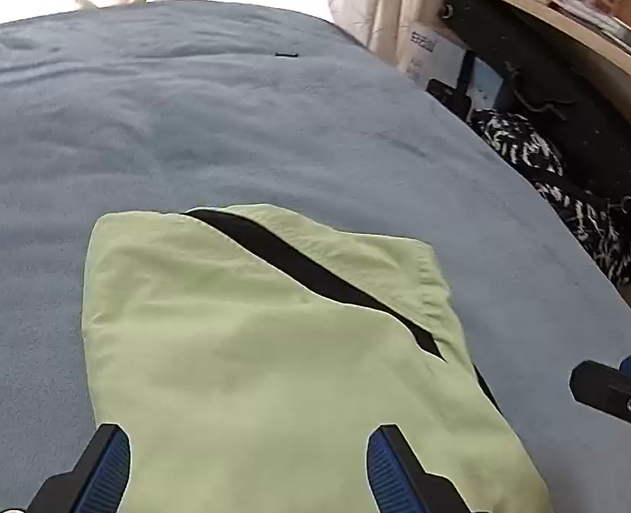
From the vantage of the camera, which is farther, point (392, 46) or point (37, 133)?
point (392, 46)

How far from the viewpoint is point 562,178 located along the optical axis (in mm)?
868

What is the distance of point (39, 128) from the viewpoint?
1.576 feet

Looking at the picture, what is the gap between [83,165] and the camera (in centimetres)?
45.4

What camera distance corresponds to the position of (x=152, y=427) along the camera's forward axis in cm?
22.1

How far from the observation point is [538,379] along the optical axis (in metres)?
0.381

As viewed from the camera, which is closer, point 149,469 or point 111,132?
point 149,469

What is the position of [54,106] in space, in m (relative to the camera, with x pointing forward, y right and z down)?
(0.514, -0.338, -0.216)

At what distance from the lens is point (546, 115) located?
89.8 cm

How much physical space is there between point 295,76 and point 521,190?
1.325ft

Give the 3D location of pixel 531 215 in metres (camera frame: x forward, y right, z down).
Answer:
(0.590, 0.307, -0.066)

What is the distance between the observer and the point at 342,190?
20.40 inches

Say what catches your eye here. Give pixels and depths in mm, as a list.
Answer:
- blue bed (172,129): 534 mm

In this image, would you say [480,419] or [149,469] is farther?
[480,419]

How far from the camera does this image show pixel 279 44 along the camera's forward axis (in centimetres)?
83.4

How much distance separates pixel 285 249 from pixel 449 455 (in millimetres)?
201

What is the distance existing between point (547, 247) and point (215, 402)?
0.481 m

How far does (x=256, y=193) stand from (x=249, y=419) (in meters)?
0.280
